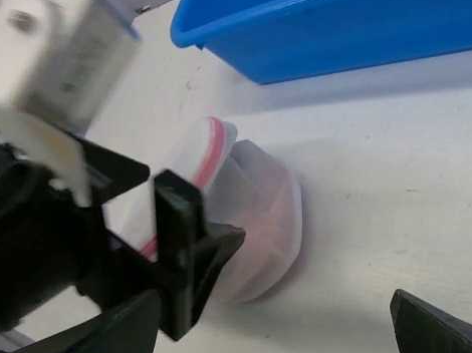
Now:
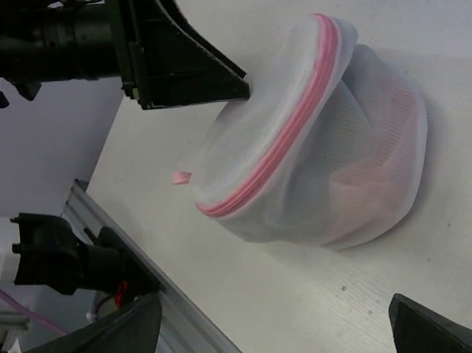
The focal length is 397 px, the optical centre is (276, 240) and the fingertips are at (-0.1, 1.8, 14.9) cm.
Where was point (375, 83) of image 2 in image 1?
[256, 161]
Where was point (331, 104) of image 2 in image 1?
[224, 176]
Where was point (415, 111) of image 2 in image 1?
[288, 178]
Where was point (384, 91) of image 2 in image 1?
[263, 165]
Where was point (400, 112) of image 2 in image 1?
[277, 178]
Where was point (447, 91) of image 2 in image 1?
[311, 167]
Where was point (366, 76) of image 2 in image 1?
[250, 158]
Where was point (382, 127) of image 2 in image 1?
[264, 188]
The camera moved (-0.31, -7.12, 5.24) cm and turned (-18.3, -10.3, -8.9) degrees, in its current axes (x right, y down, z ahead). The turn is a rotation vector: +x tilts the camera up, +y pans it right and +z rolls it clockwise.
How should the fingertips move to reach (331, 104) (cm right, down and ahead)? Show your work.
Same point in image 1: (224, 176)
Lens distortion: small
With the camera's turn undone = (224, 176) rotated by (18.3, 10.3, 8.9) degrees = (317, 32)
Parallax in y = 32 - 104 = -72 px
Pixels from centre = 32 - 240 = -208 px
Depth = (focal length * move down - pixels from centre * move ahead) / parallax = (397 * (-7.12) - (-208) * 5.24) / (-72) = (-2826.64 - (-1089.92)) / (-72) = -1736.72 / (-72) = 24.1 cm
Right of the camera = (x - centre x) * depth / focal length = (331 - 276) * 24.1 / 397 = 3.3 cm
Down from the camera = (y - centre y) * depth / focal length = (104 - 240) * 24.1 / 397 = -8.3 cm
From the fingertips = (right, down, depth) - fingertips = (3.3, -8.3, 24.1) - (-0.1, 1.8, 14.9) = (3.4, -10.1, 9.2) cm
Between the fingers? no
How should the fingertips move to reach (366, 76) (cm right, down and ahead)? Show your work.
Same point in image 1: (250, 158)
Lens distortion: small
With the camera's turn undone = (250, 158) rotated by (18.3, 10.3, 8.9) degrees = (349, 12)
Parallax in y = 12 - 76 = -64 px
Pixels from centre = 12 - 240 = -228 px
Depth = (focal length * move down - pixels from centre * move ahead) / parallax = (397 * (-7.12) - (-228) * 5.24) / (-64) = (-2826.64 - (-1194.72)) / (-64) = -1631.92 / (-64) = 25.5 cm
Right of the camera = (x - centre x) * depth / focal length = (366 - 276) * 25.5 / 397 = 5.8 cm
Down from the camera = (y - centre y) * depth / focal length = (76 - 240) * 25.5 / 397 = -10.5 cm
From the fingertips = (right, down, depth) - fingertips = (5.8, -10.5, 25.5) - (-0.1, 1.8, 14.9) = (5.9, -12.3, 10.6) cm
Between the fingers? no
